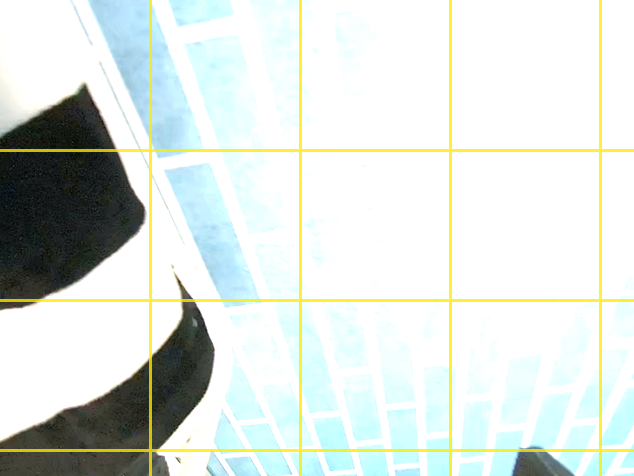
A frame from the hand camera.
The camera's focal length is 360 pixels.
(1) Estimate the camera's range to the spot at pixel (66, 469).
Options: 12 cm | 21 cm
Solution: 21 cm
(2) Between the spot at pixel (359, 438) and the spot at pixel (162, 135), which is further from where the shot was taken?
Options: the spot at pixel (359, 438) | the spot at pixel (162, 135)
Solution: the spot at pixel (359, 438)
